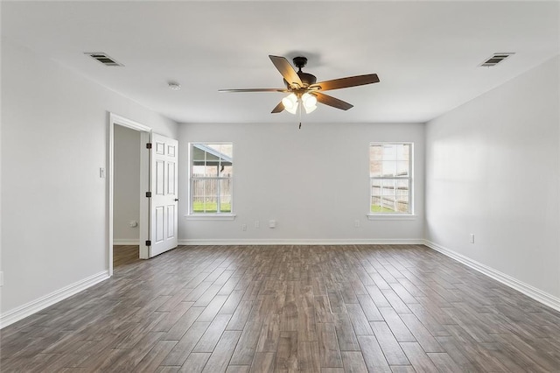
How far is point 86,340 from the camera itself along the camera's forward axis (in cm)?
228

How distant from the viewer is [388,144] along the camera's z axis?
6262 millimetres

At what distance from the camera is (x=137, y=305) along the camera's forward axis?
2.97m

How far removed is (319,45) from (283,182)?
367 cm

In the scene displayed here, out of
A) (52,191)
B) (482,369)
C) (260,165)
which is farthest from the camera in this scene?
(260,165)

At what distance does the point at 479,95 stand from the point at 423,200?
8.16 feet

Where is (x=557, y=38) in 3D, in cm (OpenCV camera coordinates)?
(243, -130, 255)

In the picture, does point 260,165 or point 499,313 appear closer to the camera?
point 499,313

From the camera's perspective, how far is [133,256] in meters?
5.12

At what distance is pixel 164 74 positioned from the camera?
3447 mm

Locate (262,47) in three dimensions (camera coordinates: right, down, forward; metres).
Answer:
(-0.16, -1.30, 2.73)

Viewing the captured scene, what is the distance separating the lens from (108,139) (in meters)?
3.94

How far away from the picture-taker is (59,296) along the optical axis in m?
3.09

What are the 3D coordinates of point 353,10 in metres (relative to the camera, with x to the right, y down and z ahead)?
(0.54, -1.30, 2.16)

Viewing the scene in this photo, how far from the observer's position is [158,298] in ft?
10.4

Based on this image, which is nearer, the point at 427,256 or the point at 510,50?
the point at 510,50

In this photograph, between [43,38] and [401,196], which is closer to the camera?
[43,38]

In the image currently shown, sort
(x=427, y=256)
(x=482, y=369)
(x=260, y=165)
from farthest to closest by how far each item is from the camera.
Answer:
(x=260, y=165), (x=427, y=256), (x=482, y=369)

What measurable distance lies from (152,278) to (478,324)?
363cm

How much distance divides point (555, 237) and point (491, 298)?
89 cm

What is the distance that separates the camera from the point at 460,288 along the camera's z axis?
11.3 feet

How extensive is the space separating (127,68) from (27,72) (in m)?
0.88

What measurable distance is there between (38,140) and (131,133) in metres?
3.45
